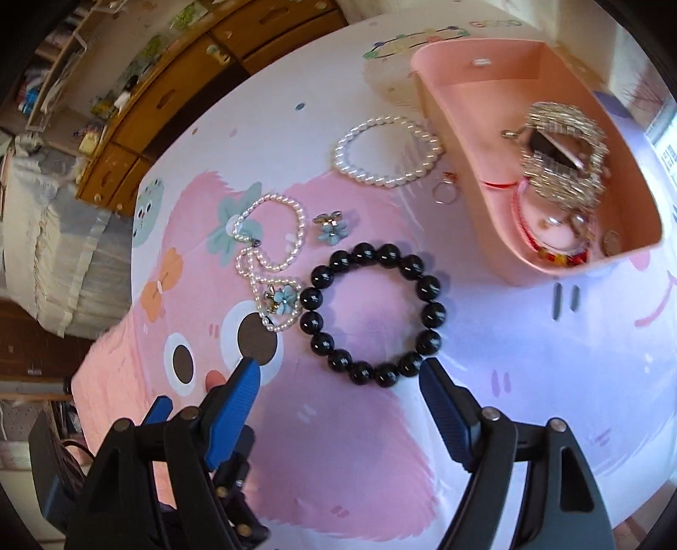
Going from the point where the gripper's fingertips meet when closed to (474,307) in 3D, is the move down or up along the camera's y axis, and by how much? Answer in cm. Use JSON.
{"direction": "up", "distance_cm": 2.7}

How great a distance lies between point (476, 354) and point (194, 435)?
14.3 cm

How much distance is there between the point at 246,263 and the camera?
7.99 inches

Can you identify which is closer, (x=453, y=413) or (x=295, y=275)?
(x=453, y=413)

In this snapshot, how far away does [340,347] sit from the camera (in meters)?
0.164

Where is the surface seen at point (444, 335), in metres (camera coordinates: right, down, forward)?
(0.061, 0.025, 0.141)

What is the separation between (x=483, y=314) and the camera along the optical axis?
0.133m

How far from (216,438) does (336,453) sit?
4.65 inches

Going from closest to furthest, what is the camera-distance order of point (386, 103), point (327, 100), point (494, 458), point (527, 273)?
point (494, 458), point (527, 273), point (386, 103), point (327, 100)

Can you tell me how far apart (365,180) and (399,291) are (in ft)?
0.263

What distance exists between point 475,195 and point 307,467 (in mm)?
212

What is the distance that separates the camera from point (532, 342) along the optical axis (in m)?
0.119

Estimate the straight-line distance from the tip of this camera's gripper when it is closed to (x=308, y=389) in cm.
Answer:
5.5

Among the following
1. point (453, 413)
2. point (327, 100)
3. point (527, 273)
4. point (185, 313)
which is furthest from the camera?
point (185, 313)

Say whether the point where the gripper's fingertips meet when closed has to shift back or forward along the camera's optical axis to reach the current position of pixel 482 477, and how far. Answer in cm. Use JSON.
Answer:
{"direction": "back", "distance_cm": 8.4}

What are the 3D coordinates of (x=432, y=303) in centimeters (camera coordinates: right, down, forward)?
(5.1, 0.7, 13.6)

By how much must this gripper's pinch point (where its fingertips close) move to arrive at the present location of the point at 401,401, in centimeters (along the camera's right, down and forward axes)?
(3.7, 3.1, 1.6)

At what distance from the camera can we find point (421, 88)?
12.6 cm

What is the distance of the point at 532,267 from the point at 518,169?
0.298 feet

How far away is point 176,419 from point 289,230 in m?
0.153

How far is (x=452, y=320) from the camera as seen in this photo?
0.140 m

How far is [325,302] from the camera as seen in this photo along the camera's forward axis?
171mm

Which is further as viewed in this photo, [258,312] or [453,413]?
[258,312]

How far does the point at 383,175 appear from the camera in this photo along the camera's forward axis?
16.5cm

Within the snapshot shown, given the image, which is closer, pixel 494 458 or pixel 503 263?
pixel 494 458

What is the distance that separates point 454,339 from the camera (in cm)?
13.8

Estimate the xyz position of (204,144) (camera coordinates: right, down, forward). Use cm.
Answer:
(-17.6, -19.1, 26.3)
